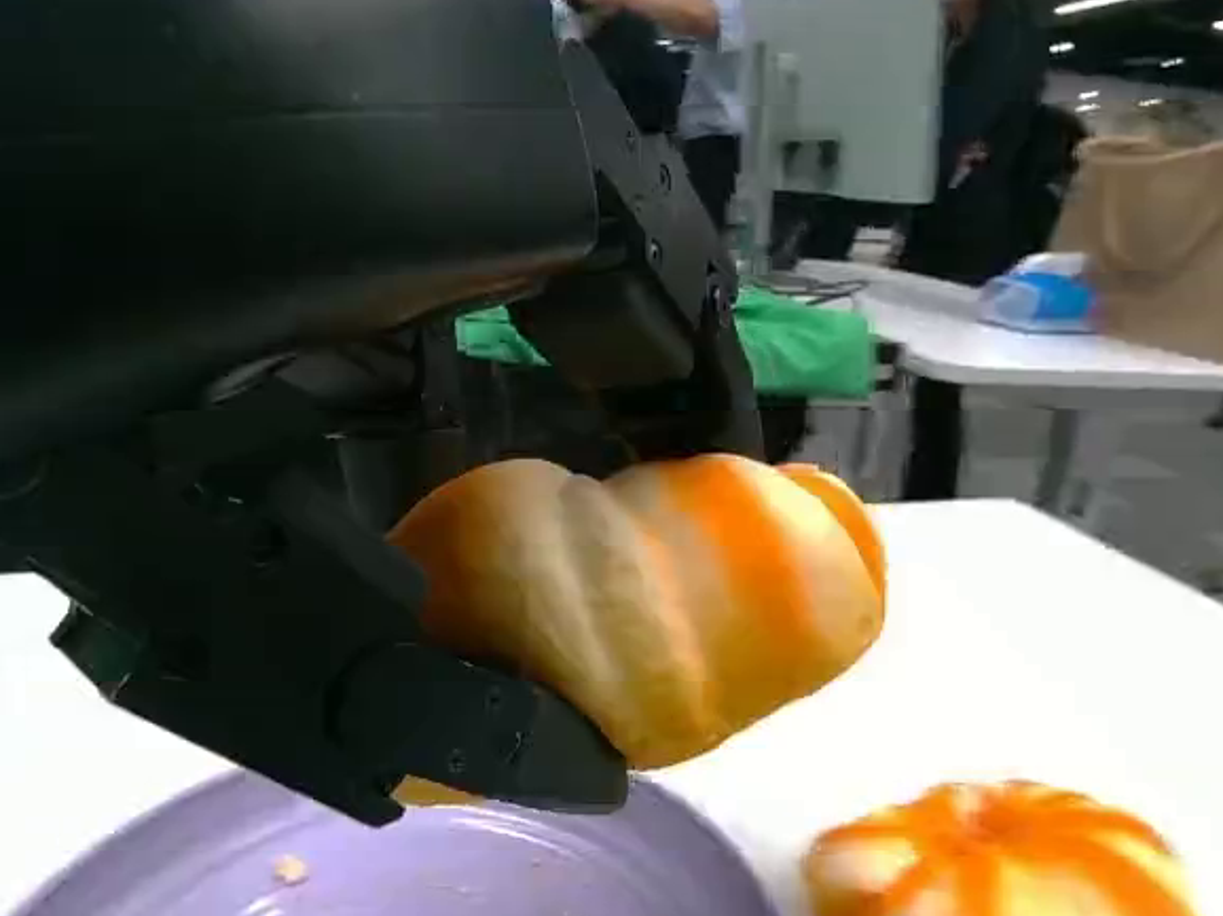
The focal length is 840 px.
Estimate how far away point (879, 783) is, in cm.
30.7
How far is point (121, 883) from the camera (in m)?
0.21
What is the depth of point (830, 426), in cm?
73.8
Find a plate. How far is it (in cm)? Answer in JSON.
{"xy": [413, 902], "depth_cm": 23.7}
